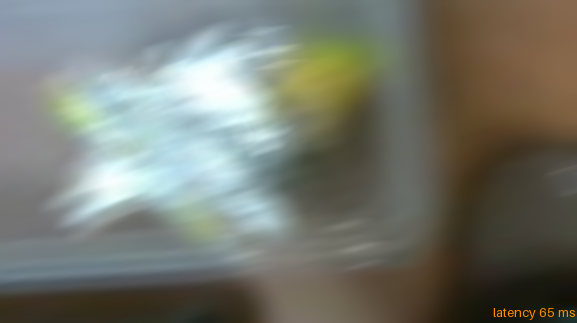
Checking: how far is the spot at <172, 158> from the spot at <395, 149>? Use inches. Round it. About 5 in
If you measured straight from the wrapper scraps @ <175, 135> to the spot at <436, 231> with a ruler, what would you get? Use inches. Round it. About 6 in
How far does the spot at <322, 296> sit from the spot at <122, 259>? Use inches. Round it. About 4 in
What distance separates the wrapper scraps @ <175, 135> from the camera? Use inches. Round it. About 11 in
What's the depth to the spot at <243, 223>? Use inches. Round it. About 11 in
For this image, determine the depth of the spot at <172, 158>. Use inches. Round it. About 11 in
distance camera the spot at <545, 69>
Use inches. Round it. About 11 in
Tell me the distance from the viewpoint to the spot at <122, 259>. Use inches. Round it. About 11 in
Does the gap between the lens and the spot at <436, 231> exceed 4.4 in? Yes
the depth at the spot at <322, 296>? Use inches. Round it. About 10 in
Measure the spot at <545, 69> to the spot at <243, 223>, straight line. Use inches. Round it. About 8 in
